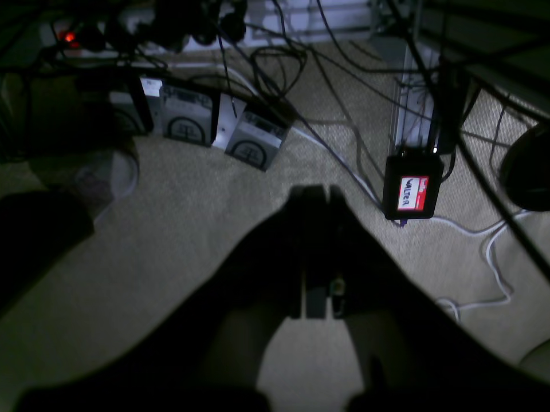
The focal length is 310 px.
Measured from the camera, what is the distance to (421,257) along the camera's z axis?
2.606ft

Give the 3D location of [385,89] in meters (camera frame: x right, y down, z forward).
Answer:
(0.203, -0.215, 0.554)

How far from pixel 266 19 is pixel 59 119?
1.455 feet

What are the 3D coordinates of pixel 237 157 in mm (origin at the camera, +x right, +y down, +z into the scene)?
(-72, -97, 634)

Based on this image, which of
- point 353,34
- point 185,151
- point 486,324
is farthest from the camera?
point 486,324

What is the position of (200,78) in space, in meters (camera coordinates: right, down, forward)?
(-0.130, -0.226, 0.573)

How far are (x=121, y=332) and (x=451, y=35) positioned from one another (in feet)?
3.895

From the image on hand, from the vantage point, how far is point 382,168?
0.646m

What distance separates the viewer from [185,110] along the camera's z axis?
0.581m

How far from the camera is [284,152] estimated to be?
0.652m

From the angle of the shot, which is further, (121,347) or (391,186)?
(121,347)

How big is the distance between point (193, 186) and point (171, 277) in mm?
323

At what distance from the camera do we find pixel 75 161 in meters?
0.650

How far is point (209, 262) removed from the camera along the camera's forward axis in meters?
0.855

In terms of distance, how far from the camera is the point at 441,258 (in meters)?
0.792

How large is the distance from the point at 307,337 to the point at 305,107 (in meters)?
0.767

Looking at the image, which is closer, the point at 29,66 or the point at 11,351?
the point at 29,66

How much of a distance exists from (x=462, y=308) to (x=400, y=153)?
635 mm

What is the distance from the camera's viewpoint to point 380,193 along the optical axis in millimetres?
684

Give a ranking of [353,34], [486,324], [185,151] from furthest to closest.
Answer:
[486,324] > [185,151] > [353,34]

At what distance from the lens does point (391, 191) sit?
1.930 feet

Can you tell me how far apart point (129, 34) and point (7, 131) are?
0.365 m
